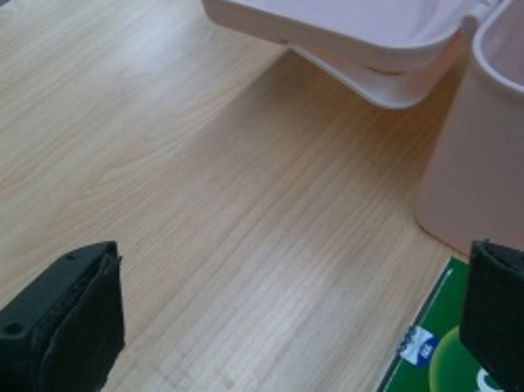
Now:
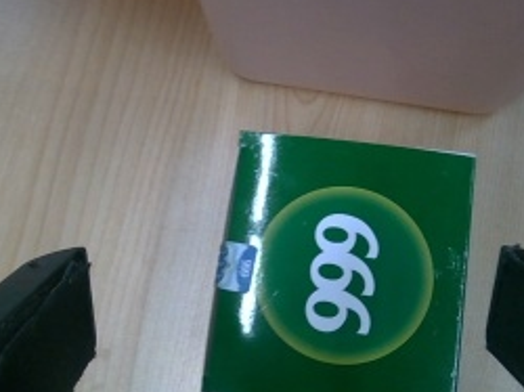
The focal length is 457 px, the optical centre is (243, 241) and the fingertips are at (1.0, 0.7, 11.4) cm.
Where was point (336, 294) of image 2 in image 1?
out of view
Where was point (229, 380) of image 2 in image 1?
out of view
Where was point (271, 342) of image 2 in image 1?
out of view
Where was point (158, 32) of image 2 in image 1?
[368, 171]
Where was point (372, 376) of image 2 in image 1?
out of view
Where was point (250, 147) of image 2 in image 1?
[454, 269]
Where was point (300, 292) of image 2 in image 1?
[465, 387]
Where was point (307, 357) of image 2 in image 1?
out of view
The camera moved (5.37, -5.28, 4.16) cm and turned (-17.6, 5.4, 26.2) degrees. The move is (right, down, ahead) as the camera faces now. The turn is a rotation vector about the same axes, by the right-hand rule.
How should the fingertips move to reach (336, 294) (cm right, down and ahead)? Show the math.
In image 1: out of view, so can't triangulate
Depth ~ 14.0 cm
Right of the camera = (x - centre x) * depth / focal length = (336 - 243) * 14.0 / 457 = 2.8 cm
Down from the camera = (y - centre y) * depth / focal length = (294 - 241) * 14.0 / 457 = 1.6 cm
From the fingertips = (right, down, depth) - fingertips = (2.8, 1.6, 14.0) - (1.0, 0.7, 11.4) = (1.8, 0.9, 2.6) cm
Would closing now pinch that exact spot? no
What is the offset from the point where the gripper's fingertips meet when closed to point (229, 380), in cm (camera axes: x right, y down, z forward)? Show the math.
In image 1: out of view, so can't triangulate
Depth ~ 14.0 cm
Right of the camera = (x - centre x) * depth / focal length = (229 - 243) * 14.0 / 457 = -0.4 cm
Down from the camera = (y - centre y) * depth / focal length = (380 - 241) * 14.0 / 457 = 4.3 cm
From the fingertips = (right, down, depth) - fingertips = (-0.4, 4.3, 14.0) - (1.0, 0.7, 11.4) = (-1.4, 3.6, 2.6) cm
Would closing now pinch that exact spot? no
